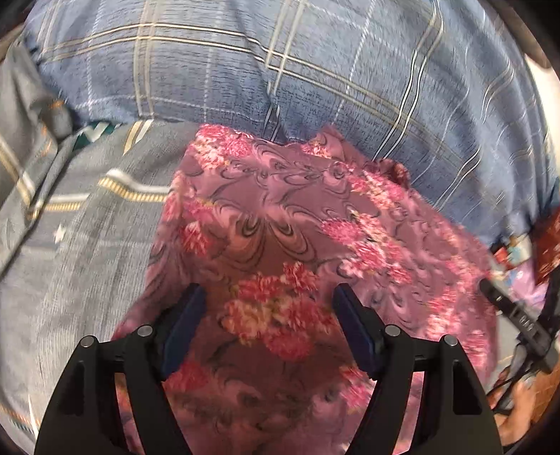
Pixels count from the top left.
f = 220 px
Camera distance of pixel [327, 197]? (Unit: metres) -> 0.20 metres
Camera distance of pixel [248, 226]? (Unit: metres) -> 0.16 metres
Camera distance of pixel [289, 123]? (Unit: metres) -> 0.25 metres
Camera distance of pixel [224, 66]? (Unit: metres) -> 0.20 metres
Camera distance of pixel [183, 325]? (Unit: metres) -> 0.08 metres
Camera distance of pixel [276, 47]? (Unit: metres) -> 0.19 metres
